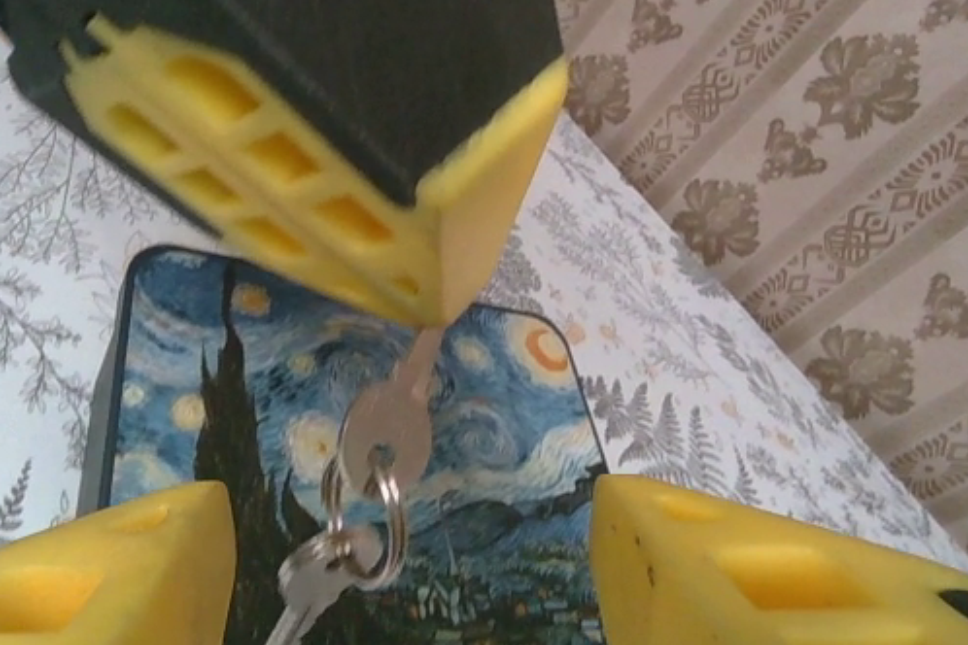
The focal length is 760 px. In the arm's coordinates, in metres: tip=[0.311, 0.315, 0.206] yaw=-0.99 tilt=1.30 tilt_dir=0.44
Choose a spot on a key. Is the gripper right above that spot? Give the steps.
Key: pixel (399, 422)
Going straight down, the gripper lands: below the picture
Gap right in the picture: about 0.002 m
Gap up in the picture: about 0.017 m
Picture right, in the arm's axes = (cos(yaw), sin(yaw)) = (cos(-0.99), sin(-0.99)) = (0.549, -0.836)
Picture up, in the arm's axes = (-sin(yaw), cos(yaw)) = (0.836, 0.549)
Move = gap right * picture right + gap up * picture up = 0.002 * (0.549, -0.836) + 0.017 * (0.836, 0.549) = (0.015, 0.008) m
Target = tip + move = (0.311, 0.315) + (0.015, 0.008) = (0.326, 0.323) m
Distance to move = sqrt(0.015^2 + 0.008^2) = 0.017 m
Lined up (within 0.02 m)? 0.017 < 0.02, so yes
